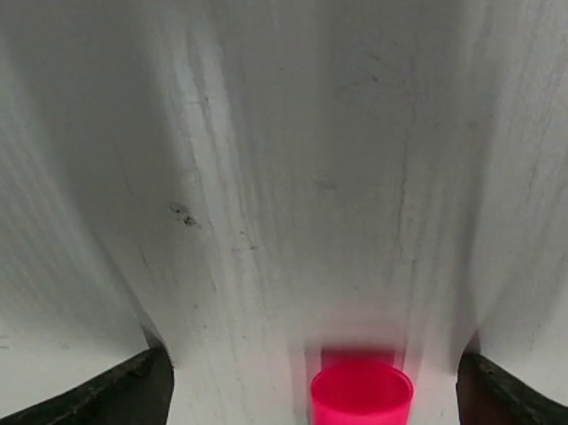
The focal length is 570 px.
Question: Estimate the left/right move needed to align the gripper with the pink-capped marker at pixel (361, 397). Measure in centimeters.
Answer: 1.3 to the right

